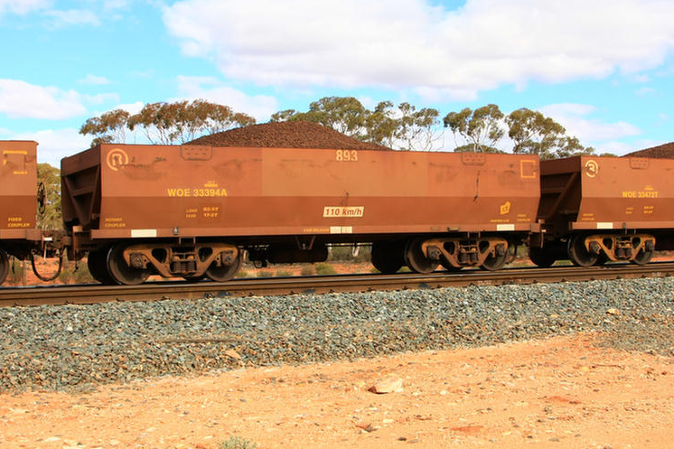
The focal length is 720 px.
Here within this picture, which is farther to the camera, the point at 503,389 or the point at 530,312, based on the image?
the point at 530,312

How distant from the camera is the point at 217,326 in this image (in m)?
9.32

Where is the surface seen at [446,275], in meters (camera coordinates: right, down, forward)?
(2.22, 1.02, 14.67)

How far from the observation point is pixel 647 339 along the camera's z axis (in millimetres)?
9319

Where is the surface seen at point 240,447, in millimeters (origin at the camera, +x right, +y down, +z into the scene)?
(-695, 1610, 5220)

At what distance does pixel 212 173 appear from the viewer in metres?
13.8

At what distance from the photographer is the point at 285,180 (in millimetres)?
14270

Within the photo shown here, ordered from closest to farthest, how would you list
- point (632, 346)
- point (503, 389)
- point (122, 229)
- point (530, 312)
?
point (503, 389), point (632, 346), point (530, 312), point (122, 229)

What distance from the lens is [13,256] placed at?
1372cm

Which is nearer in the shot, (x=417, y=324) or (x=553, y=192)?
(x=417, y=324)

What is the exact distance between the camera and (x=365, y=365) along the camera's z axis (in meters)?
8.19

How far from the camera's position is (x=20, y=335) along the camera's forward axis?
850 centimetres

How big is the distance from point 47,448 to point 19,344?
9.89 feet

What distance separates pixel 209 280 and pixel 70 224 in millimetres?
3235

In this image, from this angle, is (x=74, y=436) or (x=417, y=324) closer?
(x=74, y=436)

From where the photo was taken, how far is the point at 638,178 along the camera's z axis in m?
17.9

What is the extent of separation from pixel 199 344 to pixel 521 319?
470cm

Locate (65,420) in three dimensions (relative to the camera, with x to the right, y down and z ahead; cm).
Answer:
(-227, 164, 604)

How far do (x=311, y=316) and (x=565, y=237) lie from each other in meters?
9.90

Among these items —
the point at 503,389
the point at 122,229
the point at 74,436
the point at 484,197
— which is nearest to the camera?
the point at 74,436

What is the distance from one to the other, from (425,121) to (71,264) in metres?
30.8

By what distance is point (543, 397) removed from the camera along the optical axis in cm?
665

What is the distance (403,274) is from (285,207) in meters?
2.88
